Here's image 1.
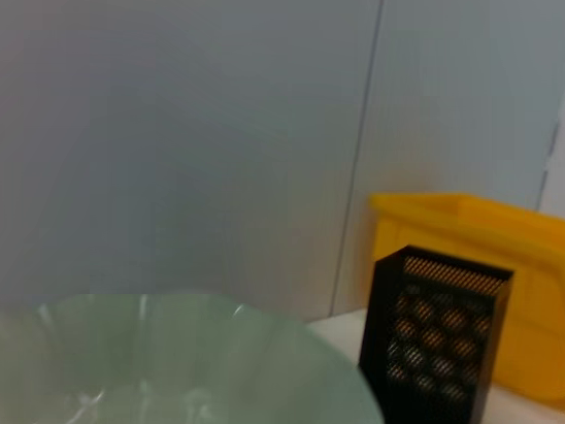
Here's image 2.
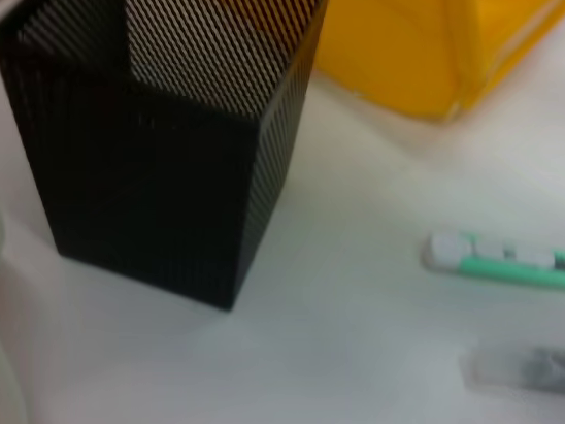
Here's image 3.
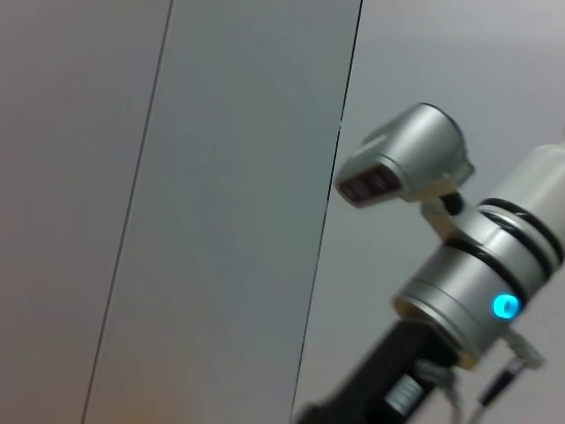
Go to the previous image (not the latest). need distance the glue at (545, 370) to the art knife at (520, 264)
0.043 meters.
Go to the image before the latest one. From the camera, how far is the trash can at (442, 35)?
0.249 meters.
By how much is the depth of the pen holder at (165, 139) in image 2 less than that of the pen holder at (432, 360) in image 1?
0.203 meters.
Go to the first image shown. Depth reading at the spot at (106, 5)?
0.360 meters.
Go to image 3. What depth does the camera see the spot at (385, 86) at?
0.888 meters.
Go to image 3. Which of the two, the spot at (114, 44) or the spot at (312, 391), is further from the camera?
The spot at (312, 391).
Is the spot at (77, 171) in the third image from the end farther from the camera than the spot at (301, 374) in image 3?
Nope.
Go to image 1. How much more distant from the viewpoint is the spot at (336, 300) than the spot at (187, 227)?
0.138 meters.
